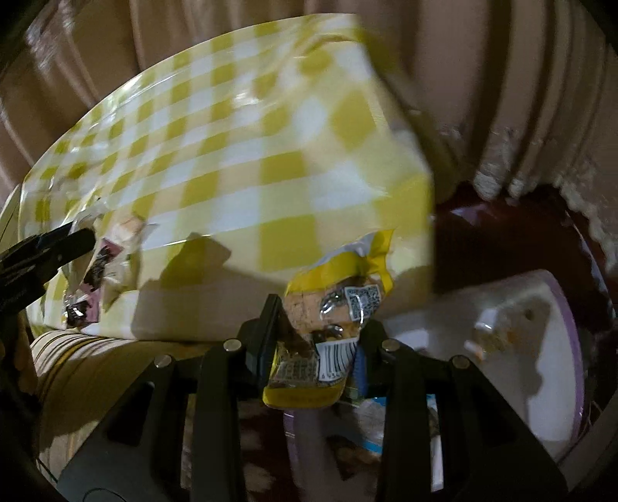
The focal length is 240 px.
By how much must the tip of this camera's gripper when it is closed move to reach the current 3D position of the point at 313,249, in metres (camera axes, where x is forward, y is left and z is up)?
(0.075, 0.000, 0.030)

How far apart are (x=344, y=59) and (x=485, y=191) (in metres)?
0.86

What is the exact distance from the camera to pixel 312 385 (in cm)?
9.3

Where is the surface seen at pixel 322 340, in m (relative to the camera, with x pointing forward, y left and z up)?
(0.090, -0.005, -0.039)

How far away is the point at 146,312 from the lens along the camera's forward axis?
194mm

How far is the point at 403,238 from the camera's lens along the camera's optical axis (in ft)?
0.61

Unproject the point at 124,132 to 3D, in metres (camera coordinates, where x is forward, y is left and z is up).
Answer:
(0.422, 0.474, 0.278)

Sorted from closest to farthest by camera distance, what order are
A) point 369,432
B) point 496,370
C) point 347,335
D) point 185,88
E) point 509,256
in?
point 347,335, point 369,432, point 496,370, point 185,88, point 509,256

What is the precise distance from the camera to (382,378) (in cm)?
6.8

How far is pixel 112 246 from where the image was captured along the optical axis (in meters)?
0.24

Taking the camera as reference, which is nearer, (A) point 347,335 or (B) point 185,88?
(A) point 347,335

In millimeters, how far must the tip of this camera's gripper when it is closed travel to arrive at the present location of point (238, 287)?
91

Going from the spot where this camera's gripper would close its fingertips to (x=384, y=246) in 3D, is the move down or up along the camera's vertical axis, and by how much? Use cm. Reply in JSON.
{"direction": "up", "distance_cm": 3.4}

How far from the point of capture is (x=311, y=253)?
0.20 meters

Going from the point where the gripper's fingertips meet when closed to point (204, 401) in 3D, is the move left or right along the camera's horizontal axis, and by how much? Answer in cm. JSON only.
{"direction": "left", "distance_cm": 3.1}

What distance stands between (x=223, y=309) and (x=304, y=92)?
274 millimetres

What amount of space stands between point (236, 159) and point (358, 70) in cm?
19.3

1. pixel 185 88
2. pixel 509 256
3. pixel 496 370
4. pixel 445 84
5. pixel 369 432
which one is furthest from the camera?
pixel 509 256

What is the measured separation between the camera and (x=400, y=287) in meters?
0.17

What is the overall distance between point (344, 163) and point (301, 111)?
0.11 metres

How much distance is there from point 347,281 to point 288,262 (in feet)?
0.37

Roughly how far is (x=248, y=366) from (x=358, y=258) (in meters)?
0.06

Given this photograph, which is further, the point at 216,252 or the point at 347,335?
the point at 216,252

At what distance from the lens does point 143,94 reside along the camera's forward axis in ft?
1.35

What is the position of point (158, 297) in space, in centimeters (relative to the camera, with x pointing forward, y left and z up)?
(20.1, 15.5, -5.6)

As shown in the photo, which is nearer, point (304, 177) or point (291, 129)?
point (304, 177)

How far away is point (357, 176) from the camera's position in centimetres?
23.1
